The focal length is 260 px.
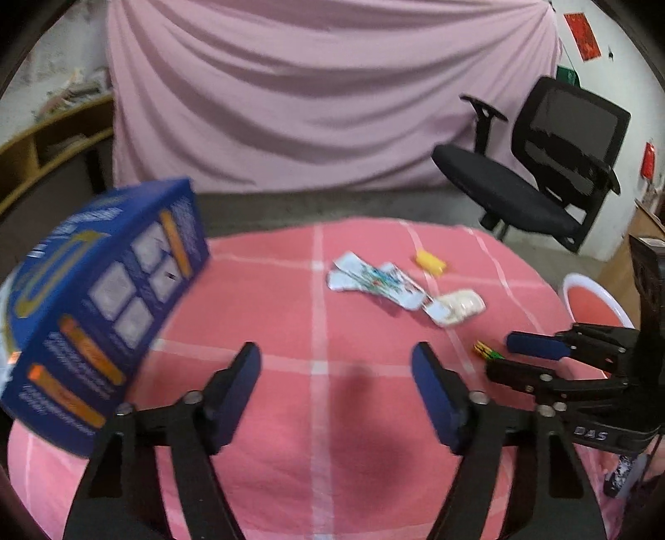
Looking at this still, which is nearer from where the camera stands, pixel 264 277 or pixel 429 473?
pixel 429 473

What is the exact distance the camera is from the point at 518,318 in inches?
7.44

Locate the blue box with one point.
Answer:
[104, 291]

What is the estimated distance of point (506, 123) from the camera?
716 mm

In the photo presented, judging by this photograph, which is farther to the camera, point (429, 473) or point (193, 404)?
point (429, 473)

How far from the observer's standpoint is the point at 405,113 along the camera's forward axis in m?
0.743

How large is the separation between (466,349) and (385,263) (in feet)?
0.339

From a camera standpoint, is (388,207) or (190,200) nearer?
(190,200)

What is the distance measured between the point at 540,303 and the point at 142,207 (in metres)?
0.357

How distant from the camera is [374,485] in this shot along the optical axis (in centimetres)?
8.8

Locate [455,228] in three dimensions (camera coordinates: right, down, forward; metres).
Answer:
(0.159, -0.068, 0.300)

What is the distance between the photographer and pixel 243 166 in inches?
31.33

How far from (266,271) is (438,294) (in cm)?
14.4

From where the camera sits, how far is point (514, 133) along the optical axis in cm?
66.8

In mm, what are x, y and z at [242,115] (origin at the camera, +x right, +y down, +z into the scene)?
(-303, -545, 673)

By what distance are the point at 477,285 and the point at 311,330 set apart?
168 millimetres

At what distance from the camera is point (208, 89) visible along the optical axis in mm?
580

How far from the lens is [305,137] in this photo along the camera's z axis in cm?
76.5
